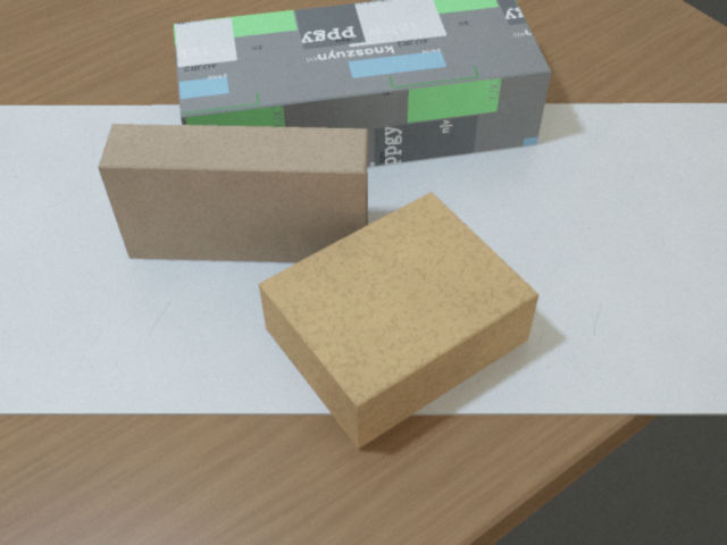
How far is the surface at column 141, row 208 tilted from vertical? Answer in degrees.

0 degrees

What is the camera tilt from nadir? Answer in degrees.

39 degrees

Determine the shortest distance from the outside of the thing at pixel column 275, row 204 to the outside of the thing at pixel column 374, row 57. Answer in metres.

0.02 metres

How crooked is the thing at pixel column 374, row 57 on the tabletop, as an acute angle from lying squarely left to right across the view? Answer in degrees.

10 degrees

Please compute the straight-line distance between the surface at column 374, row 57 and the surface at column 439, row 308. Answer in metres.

0.15 metres

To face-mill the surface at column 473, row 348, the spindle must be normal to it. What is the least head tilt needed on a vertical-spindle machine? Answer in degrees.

90 degrees

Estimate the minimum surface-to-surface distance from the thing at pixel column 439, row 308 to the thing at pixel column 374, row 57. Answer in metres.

0.06 metres

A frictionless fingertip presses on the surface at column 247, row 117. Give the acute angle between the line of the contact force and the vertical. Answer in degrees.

90 degrees

